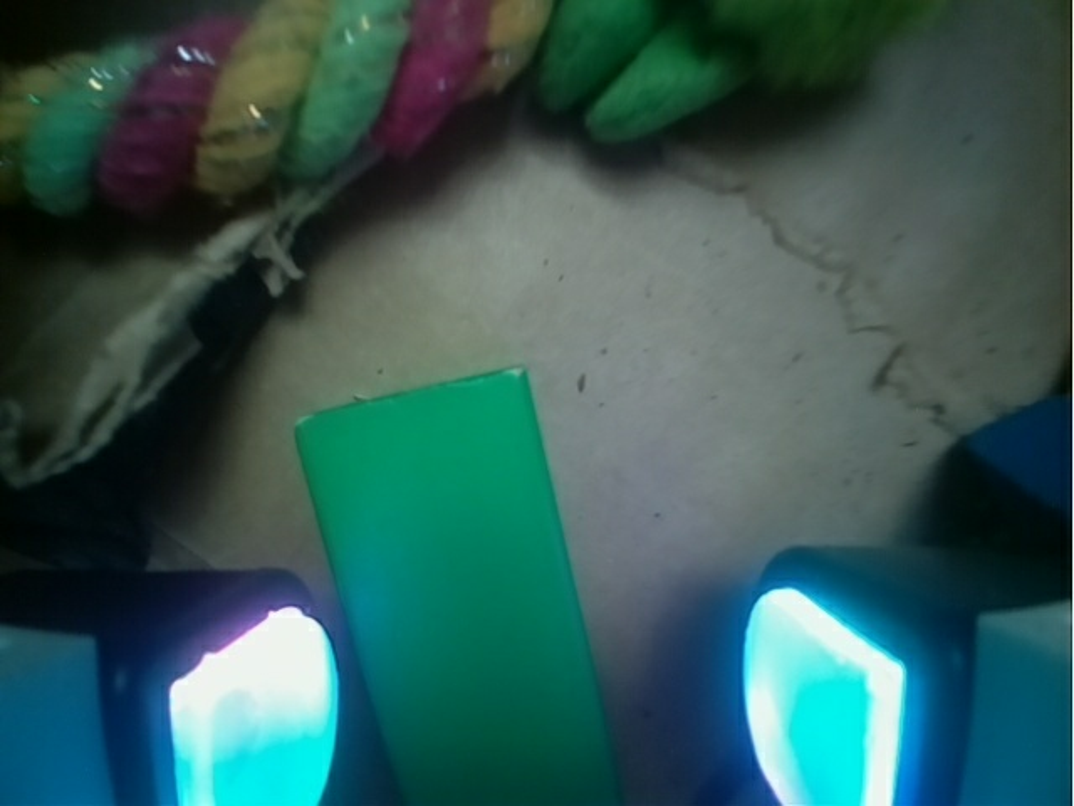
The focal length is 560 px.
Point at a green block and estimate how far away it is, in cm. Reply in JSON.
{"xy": [430, 486], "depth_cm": 9.4}
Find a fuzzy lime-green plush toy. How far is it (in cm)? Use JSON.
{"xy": [646, 62], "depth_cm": 8.4}
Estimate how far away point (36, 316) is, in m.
0.102
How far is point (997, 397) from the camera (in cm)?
11.2
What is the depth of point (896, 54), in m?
0.110
